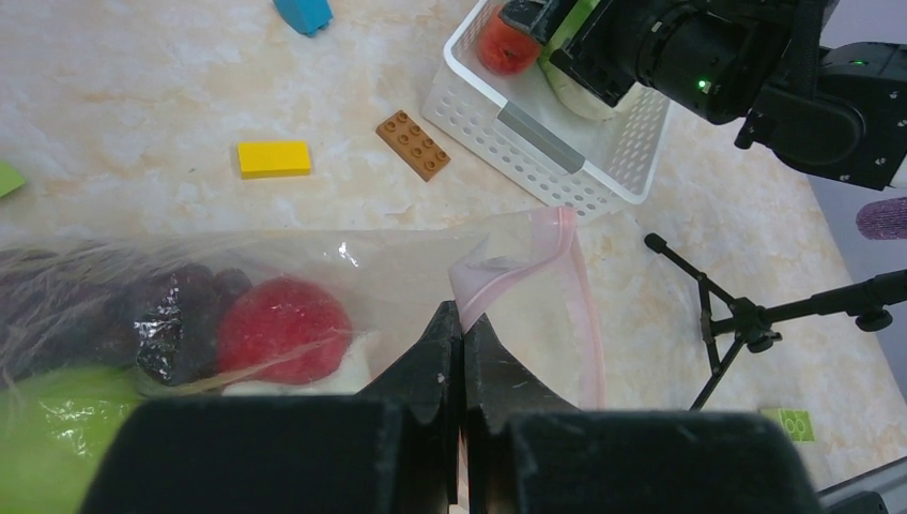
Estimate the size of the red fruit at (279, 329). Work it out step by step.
Physical size ~ 7.9 cm
Opposite edges: (224, 319), (350, 343)
Size in pixels = sqrt((350 - 224)**2 + (343 - 319)**2) = 128 px
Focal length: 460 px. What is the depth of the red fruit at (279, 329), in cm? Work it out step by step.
Depth = focal length * physical size / size in pixels = 460 * 7.9 / 128 = 28.4 cm
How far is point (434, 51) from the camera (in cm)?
46.8
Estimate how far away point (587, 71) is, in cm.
36.8
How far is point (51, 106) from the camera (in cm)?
31.1
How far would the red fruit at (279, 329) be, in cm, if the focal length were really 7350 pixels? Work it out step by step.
Depth = focal length * physical size / size in pixels = 7350 * 7.9 / 128 = 453.6 cm
